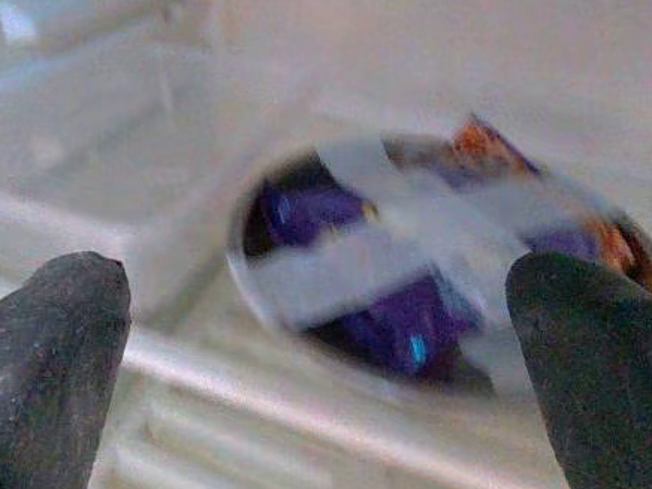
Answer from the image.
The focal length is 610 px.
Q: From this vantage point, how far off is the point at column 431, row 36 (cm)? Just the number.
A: 34.1
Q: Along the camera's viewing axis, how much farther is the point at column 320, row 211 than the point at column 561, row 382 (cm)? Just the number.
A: 12.4
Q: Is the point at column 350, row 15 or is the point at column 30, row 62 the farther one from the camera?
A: point at column 350, row 15
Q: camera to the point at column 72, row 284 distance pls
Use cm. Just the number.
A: 7.9
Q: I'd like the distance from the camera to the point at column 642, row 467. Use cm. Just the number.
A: 7.0
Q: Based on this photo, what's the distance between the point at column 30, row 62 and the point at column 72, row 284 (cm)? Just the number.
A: 21.8
